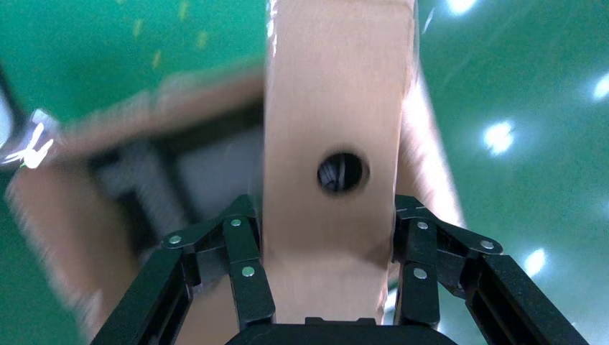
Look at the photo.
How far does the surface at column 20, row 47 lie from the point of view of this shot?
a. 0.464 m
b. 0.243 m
a.
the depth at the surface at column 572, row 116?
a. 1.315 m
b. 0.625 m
b.
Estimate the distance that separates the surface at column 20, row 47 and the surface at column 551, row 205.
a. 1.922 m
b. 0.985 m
b.
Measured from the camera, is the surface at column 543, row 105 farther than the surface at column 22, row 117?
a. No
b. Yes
b.
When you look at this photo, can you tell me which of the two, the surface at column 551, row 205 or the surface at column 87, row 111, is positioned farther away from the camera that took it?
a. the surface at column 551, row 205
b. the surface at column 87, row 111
a.
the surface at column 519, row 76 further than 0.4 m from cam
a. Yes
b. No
a.
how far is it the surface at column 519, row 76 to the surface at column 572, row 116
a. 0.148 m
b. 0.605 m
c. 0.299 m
a.
